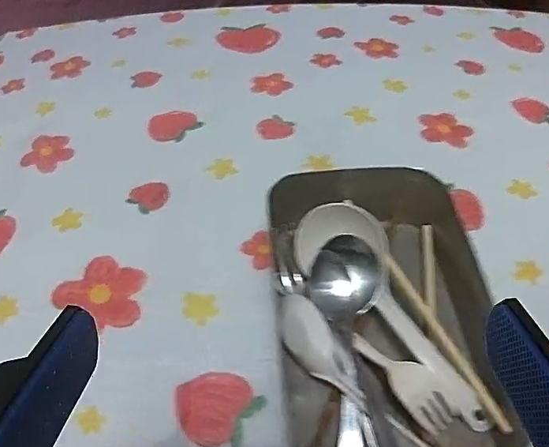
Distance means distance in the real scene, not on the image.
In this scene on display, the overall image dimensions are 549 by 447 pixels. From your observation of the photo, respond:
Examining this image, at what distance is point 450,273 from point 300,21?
0.437 m

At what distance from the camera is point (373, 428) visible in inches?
9.88

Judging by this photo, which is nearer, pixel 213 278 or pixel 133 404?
pixel 133 404

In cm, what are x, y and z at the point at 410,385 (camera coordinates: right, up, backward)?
(7.3, -9.0, -24.9)

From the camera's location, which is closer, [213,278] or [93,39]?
[213,278]

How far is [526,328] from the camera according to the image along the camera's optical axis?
0.097 m

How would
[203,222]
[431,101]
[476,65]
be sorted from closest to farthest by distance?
[203,222]
[431,101]
[476,65]

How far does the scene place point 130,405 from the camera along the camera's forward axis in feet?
0.888

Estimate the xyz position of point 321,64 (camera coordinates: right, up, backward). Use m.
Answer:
(0.054, 0.181, -0.534)

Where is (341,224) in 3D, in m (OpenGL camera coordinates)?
(0.043, -0.001, -0.306)

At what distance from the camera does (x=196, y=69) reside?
530 millimetres

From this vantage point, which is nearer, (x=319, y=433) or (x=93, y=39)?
(x=319, y=433)

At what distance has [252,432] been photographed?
0.261 metres

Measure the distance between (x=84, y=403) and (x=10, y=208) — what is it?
0.201 meters

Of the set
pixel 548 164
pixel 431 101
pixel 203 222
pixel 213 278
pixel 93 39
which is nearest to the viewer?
pixel 213 278

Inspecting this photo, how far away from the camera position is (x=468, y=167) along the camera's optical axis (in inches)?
16.13

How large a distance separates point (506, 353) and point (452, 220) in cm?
21.7

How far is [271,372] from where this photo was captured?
28.8cm

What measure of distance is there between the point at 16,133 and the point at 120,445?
352 millimetres

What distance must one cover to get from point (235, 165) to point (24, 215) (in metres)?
0.191

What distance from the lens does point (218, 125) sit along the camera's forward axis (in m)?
0.456

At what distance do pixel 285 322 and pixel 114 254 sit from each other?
0.475 ft

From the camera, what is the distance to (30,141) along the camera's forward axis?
1.460 feet
